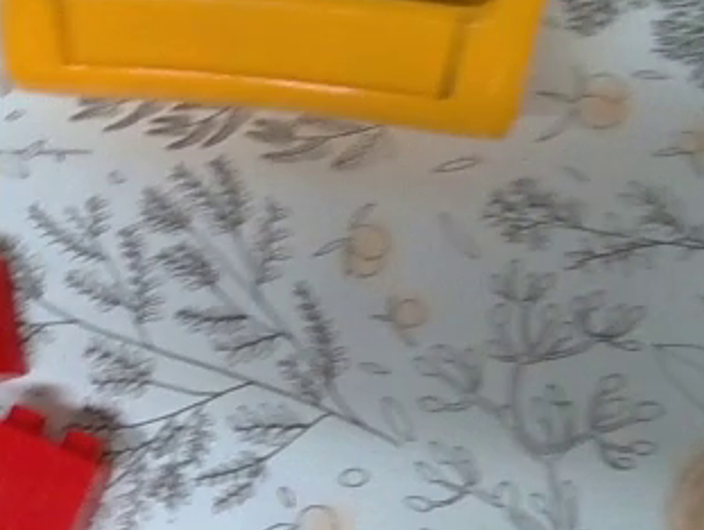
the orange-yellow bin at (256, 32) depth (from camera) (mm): 195
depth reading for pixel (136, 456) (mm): 211
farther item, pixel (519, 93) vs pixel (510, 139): pixel (510, 139)
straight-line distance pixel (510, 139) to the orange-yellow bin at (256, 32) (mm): 73
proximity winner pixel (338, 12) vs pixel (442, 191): pixel (338, 12)
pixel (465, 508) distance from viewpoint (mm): 208
